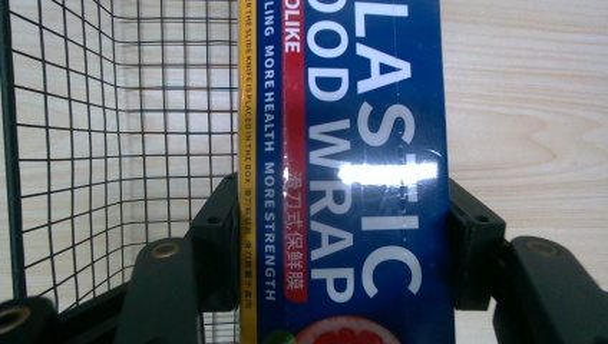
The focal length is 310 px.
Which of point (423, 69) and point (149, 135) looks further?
point (149, 135)

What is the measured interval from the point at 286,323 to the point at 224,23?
0.556 ft

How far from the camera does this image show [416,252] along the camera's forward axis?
0.069 meters

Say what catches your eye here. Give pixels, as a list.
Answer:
- long blue plastic wrap box (359, 178)

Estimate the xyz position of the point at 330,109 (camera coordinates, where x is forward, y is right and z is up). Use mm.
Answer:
(70, 6, 14)

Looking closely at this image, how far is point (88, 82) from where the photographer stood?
0.540 ft

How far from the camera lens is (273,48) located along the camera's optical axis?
71 millimetres

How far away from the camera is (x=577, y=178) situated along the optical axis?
0.208m

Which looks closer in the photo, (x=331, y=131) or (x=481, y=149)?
(x=331, y=131)

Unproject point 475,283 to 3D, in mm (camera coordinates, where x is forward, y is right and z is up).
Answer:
(68, 38, -24)

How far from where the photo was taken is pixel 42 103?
6.95 inches

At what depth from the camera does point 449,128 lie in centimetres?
19.8

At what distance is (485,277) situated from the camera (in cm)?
6.8

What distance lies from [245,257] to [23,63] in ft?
0.642

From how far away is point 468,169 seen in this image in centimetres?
20.0

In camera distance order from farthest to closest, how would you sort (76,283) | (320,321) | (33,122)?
(33,122) → (76,283) → (320,321)

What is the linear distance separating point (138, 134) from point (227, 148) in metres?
0.051

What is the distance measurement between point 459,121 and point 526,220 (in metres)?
0.082
